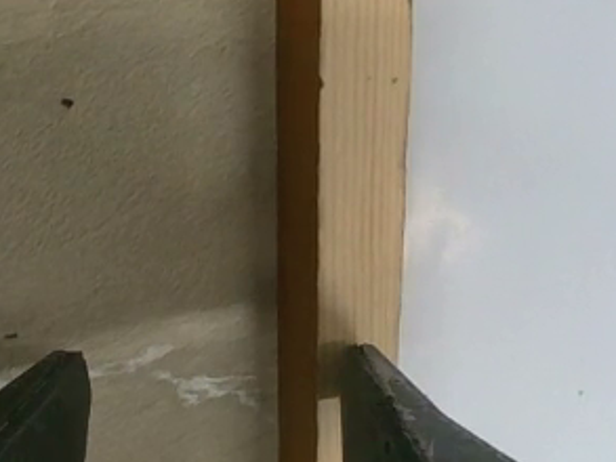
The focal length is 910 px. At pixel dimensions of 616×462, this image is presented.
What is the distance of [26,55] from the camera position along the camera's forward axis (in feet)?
0.44

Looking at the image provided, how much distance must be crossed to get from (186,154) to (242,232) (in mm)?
18

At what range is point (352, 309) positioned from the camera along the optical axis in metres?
0.15

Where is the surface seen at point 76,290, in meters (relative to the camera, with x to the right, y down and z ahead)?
(-0.039, 0.010, 0.152)

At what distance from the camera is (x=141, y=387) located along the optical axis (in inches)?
6.42

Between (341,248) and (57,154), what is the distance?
0.05m

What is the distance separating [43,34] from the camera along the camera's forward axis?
13.5 centimetres

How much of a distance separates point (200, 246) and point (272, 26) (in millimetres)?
40

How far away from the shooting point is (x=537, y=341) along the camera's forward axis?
0.623 feet

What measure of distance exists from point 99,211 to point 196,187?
1.7 cm

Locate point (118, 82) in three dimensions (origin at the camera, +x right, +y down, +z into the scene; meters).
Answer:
(-0.030, -0.023, 0.141)

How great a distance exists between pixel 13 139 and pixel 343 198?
52 millimetres

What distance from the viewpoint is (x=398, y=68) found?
0.13 metres

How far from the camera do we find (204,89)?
0.481 feet

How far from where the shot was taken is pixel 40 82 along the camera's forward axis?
0.450ft

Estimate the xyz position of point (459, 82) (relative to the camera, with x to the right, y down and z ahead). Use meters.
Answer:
(0.027, -0.026, 0.162)

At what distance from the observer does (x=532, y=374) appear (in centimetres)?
19.3

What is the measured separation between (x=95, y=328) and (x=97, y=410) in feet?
0.06
